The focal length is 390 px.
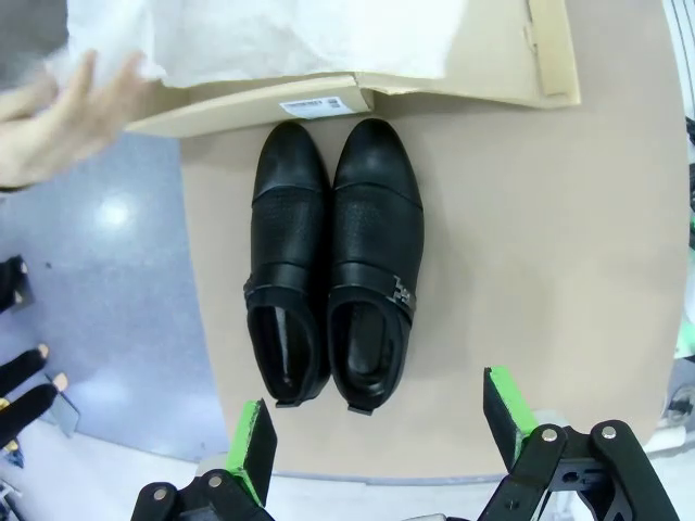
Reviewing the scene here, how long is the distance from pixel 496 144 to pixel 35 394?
2365 millimetres

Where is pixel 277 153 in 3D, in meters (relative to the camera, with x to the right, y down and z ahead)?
(-0.075, -0.123, 0.359)

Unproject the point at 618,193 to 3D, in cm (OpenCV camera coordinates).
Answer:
(28.4, -9.4, 35.1)

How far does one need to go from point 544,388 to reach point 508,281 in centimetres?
14.2

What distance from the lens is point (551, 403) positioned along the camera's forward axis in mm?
420

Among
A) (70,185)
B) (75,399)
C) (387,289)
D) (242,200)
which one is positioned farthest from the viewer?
(75,399)

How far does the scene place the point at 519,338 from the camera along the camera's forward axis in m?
0.406

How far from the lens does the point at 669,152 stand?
1.069 ft

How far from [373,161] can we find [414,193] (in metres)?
0.050

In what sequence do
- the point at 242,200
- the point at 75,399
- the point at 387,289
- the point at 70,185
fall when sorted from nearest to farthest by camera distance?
the point at 387,289 → the point at 242,200 → the point at 70,185 → the point at 75,399

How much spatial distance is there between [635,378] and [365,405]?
1.137 feet

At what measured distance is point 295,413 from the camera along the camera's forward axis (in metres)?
0.470

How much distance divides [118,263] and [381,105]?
152.1 cm

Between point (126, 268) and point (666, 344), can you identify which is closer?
point (666, 344)

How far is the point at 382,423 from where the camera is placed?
457 millimetres

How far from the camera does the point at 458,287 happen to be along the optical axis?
1.323 ft

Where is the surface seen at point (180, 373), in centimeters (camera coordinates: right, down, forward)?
(-75.7, 40.2, 155.9)

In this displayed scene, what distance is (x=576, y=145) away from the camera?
347mm

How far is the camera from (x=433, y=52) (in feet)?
0.860

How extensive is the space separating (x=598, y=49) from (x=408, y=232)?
302mm

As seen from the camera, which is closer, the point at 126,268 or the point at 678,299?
the point at 678,299

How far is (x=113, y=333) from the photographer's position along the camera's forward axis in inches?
62.20

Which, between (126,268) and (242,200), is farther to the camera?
(126,268)
